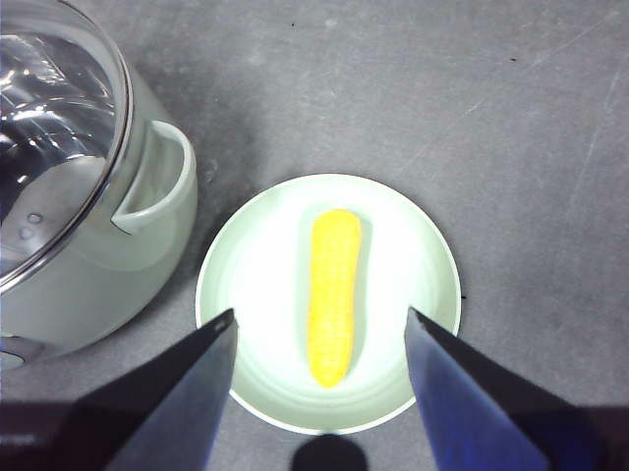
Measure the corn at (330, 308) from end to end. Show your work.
Physical size ~ 13.2 cm
Endpoints: (324, 387), (338, 209)
Size in the image = sqrt((338 - 324)**2 + (387 - 209)**2) = 179 px
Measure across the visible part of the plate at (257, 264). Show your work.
Physical size ~ 19.8 cm
Endpoints: (256, 415), (393, 190)
Size in the image = sqrt((393 - 256)**2 + (415 - 190)**2) = 263 px
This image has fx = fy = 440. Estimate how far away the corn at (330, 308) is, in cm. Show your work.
Depth = focal length * physical size / size in the image = 440 * 13.2 / 179 = 32.4 cm
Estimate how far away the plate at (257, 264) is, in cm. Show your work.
Depth = focal length * physical size / size in the image = 440 * 19.8 / 263 = 33.1 cm
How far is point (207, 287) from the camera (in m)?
0.345
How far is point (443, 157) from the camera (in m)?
0.397
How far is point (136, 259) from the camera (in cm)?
29.6
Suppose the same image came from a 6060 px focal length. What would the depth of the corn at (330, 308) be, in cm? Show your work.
Depth = focal length * physical size / size in the image = 6060 * 13.2 / 179 = 446.9 cm
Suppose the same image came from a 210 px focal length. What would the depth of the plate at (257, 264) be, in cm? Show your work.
Depth = focal length * physical size / size in the image = 210 * 19.8 / 263 = 15.8 cm
